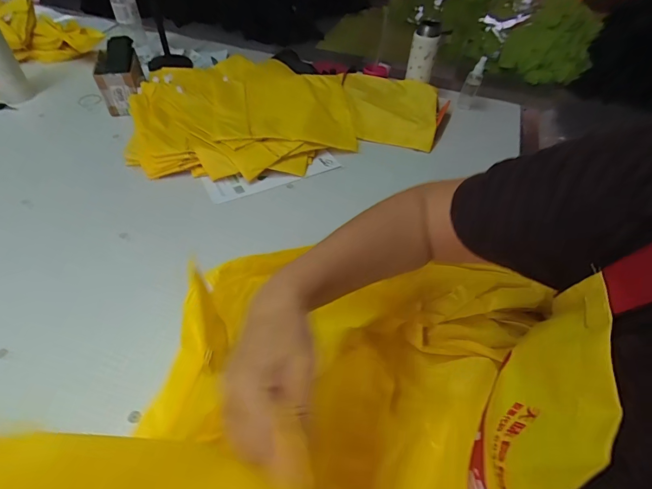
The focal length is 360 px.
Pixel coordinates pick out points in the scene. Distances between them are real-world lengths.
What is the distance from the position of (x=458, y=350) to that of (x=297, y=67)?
93.7cm

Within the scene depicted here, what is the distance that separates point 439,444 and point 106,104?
101.0 cm

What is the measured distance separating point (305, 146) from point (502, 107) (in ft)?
2.132

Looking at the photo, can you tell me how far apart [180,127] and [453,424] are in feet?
2.523

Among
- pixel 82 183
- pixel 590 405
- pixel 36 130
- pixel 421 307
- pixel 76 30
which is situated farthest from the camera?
pixel 76 30

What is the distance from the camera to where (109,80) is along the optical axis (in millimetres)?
830

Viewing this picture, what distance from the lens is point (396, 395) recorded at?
44.0 centimetres

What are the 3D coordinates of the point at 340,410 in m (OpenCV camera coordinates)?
(0.017, 0.189, 0.413)

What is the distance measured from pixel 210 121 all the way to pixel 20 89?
51.4 centimetres

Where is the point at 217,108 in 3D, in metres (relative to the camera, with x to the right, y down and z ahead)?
(-0.261, -0.327, 0.873)

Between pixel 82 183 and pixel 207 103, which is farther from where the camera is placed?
pixel 207 103

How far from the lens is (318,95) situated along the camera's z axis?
91.5 cm

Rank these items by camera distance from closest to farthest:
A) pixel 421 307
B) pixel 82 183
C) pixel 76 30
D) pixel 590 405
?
pixel 590 405, pixel 421 307, pixel 82 183, pixel 76 30

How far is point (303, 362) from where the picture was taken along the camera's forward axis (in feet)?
0.772

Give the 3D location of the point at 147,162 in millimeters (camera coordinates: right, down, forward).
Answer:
(-374, -172, 759)

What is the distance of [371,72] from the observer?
41.71 inches

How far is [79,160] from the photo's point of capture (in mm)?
774

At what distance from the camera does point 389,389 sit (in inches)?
17.13

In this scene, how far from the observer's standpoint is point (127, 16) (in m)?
0.993

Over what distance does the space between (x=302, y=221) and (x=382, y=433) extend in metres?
0.506

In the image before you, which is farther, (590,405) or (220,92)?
(220,92)

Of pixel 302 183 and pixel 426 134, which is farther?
pixel 426 134

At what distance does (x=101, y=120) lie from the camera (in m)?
0.876
